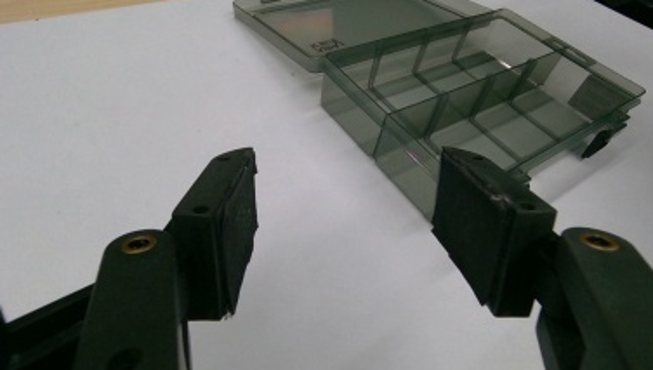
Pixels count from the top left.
Tell me by how much the surface at [336, 275] is farther from the camera than the surface at [169, 318].
A. 13.6 cm
B. 8.7 cm
Answer:
A
Tell me by how much the surface at [636, 80] is farther from the camera than the surface at [417, 216].
A. 1.4 cm
B. 6.5 cm
C. 14.0 cm
D. 3.0 cm
Answer:
C
Tell me by how much the surface at [138, 209] is farther from the camera than the surface at [252, 317].
A. 5.8 cm
B. 2.6 cm
Answer:
B
Depth estimate for the surface at [375, 228], please.
A. 7.9 cm
B. 13.0 cm
C. 35.0 cm
D. 21.4 cm
Answer:
D
Work out how far the surface at [252, 317] is from the surface at [417, 216].
A. 16.1 cm
B. 10.9 cm
Answer:
B
